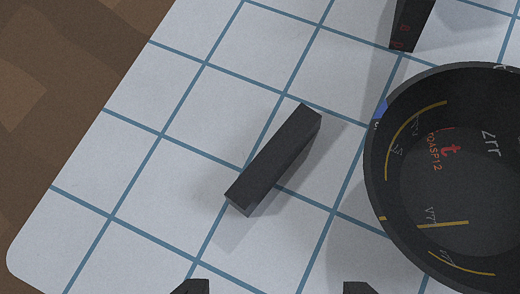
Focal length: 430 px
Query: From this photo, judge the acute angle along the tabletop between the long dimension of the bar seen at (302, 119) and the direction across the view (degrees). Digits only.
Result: 51
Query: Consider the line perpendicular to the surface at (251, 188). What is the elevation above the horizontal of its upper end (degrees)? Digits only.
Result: 90
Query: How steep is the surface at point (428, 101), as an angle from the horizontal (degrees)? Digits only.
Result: 55
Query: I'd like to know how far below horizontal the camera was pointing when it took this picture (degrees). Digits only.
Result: 68
